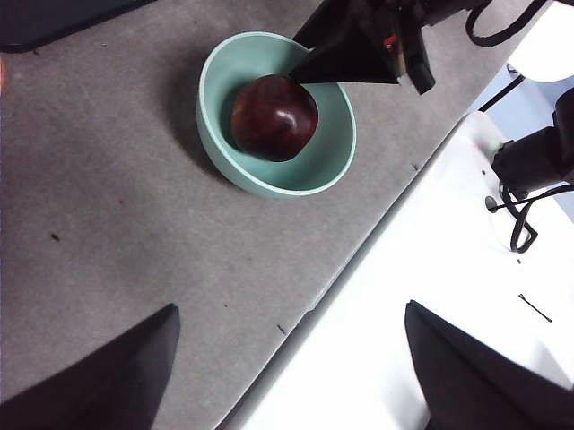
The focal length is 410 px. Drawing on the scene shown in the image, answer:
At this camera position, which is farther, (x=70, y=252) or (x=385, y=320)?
(x=385, y=320)

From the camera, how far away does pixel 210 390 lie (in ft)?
0.86

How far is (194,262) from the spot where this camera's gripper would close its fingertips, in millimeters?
170

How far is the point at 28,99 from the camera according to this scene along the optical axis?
253 mm

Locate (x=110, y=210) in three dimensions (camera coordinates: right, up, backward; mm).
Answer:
(-117, 4, -261)

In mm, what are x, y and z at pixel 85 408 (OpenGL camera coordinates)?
(-39, -36, -77)

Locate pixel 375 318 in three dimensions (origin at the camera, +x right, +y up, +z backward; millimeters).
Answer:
(68, -86, -340)

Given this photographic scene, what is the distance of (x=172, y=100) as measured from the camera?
301 millimetres

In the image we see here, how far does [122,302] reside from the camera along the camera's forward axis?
0.25 metres

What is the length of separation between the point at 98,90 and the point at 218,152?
0.10 m

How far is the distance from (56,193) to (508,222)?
44.1 cm

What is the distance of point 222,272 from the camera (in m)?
0.29

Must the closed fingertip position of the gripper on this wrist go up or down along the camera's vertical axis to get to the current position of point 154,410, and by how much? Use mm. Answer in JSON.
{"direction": "down", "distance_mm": 21}

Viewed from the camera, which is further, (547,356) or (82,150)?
(547,356)

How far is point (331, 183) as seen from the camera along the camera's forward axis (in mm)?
281

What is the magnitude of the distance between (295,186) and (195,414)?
0.17m

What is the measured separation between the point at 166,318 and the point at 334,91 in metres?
0.24

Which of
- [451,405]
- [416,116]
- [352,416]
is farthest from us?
[416,116]

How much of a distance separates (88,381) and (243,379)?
8.28 inches

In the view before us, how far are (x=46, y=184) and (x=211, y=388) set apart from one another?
6.40 inches

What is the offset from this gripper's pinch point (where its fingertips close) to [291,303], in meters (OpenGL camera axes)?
(-0.003, -0.037, -0.183)

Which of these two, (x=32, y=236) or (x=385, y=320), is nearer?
(x=32, y=236)

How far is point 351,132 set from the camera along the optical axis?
1.001 ft

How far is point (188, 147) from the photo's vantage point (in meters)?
0.30

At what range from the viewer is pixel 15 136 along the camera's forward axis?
0.24 metres

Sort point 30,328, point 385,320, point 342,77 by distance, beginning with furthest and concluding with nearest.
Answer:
point 385,320, point 342,77, point 30,328

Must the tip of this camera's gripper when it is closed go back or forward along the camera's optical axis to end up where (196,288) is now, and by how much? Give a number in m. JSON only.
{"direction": "forward", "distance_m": 0.152}
